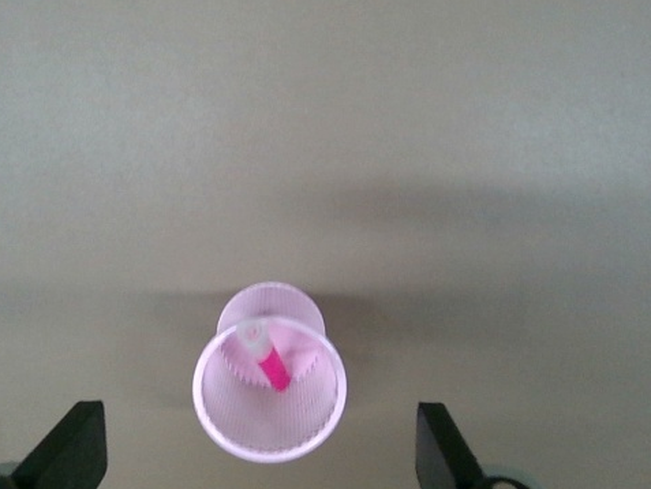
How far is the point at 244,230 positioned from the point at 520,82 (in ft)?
0.755

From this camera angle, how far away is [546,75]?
0.394 metres

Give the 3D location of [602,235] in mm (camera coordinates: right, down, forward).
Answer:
(213, -7, 419)

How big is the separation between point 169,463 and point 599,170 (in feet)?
1.324

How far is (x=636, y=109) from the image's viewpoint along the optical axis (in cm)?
40.5

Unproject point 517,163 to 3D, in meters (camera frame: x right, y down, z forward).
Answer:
(0.143, -0.061, 0.403)

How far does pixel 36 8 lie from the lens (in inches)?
13.84

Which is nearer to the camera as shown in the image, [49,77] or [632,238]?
[49,77]

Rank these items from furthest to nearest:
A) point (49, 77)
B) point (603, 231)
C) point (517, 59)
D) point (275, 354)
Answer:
point (603, 231)
point (517, 59)
point (49, 77)
point (275, 354)

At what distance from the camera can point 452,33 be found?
0.382m

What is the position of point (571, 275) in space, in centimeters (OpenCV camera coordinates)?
(19.1, 2.4, 42.2)

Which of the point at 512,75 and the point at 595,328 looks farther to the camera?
the point at 595,328

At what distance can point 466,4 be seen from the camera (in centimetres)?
38.0

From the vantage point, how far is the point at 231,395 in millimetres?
368

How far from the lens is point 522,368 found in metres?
0.431

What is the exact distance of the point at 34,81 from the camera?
35.9cm

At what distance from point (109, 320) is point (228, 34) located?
228 millimetres

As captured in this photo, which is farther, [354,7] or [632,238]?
[632,238]

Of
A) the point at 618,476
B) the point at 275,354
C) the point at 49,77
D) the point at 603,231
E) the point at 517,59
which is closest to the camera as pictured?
the point at 275,354

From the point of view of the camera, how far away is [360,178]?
0.393 meters

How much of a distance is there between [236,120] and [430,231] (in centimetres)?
16.6

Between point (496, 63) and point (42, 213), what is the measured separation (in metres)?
0.349

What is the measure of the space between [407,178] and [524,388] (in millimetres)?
196
